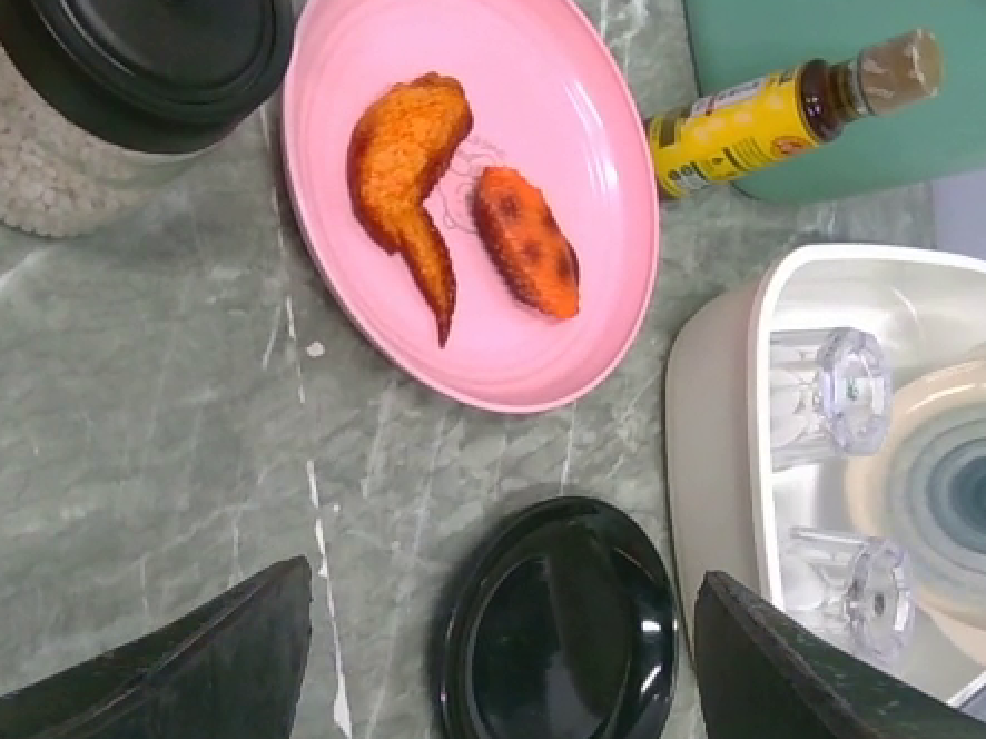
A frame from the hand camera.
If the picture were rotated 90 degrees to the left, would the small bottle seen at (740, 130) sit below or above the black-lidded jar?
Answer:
above
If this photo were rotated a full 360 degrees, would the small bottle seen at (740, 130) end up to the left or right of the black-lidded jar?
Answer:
right
